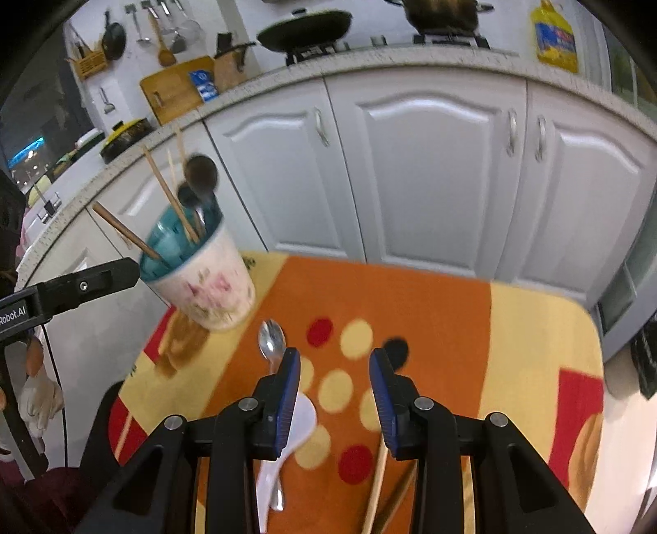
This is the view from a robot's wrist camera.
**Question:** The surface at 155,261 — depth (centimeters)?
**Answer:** 25 cm

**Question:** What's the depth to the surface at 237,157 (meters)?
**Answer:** 0.71 m

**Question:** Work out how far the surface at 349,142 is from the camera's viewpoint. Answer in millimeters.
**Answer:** 547 mm

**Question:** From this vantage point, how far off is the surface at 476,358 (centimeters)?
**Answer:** 20 cm

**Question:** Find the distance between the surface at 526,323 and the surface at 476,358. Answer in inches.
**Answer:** 3 in

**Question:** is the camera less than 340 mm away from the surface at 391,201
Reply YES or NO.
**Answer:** NO

